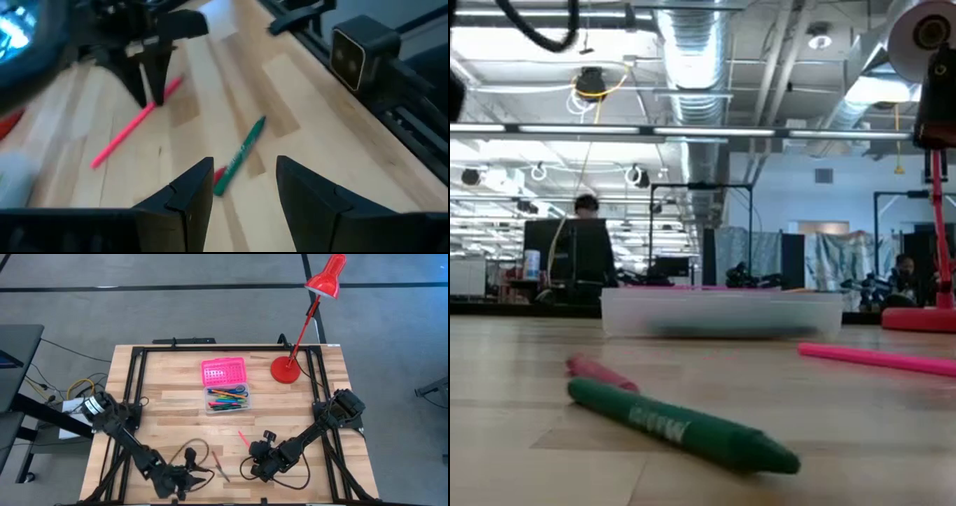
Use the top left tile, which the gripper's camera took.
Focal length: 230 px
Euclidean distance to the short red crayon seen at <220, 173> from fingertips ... 100 mm
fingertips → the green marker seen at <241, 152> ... 101 mm
